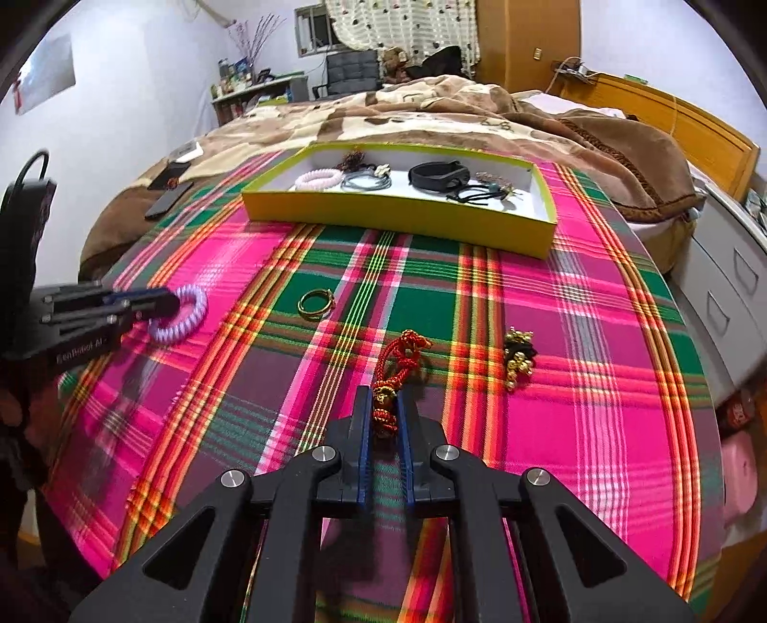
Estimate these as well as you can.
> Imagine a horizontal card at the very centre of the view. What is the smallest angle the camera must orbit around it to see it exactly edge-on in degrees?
47
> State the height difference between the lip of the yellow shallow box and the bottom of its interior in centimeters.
3.0
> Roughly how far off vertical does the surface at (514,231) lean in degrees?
0
